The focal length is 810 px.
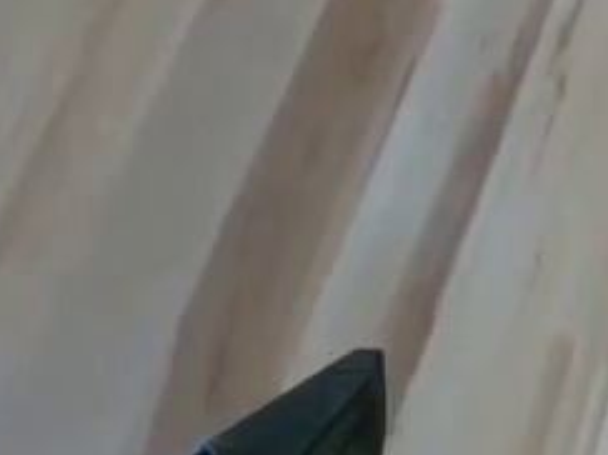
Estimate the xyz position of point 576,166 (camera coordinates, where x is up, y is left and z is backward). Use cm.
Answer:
(2.7, -11.6, -33.2)

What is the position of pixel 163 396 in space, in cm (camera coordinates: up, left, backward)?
(-6.1, 4.8, -30.7)

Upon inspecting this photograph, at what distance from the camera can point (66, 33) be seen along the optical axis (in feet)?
1.110

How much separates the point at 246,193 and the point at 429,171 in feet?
0.237

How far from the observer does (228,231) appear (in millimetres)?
322

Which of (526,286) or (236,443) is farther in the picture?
(526,286)

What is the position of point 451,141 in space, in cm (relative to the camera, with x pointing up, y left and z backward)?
(3.6, -6.1, -33.3)

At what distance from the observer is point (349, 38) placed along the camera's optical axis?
0.342 m

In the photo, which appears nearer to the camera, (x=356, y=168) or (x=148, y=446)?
(x=148, y=446)

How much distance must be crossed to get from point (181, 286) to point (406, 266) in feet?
0.275

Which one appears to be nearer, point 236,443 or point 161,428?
point 236,443

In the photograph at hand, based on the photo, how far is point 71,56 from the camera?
336 mm

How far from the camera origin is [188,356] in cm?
31.0

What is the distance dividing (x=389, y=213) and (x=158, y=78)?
0.335 ft

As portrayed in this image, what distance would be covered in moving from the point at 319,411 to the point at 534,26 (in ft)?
0.983

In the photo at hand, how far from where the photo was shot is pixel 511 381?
1.017 feet

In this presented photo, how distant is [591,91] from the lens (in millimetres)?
341

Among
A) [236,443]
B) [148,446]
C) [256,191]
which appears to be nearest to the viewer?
[236,443]

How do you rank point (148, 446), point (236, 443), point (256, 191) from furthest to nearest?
1. point (256, 191)
2. point (148, 446)
3. point (236, 443)

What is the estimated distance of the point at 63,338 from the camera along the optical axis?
31.1 cm

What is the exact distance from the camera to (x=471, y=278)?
12.56 inches

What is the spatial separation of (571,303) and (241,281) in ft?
0.429

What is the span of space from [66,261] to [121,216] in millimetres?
24
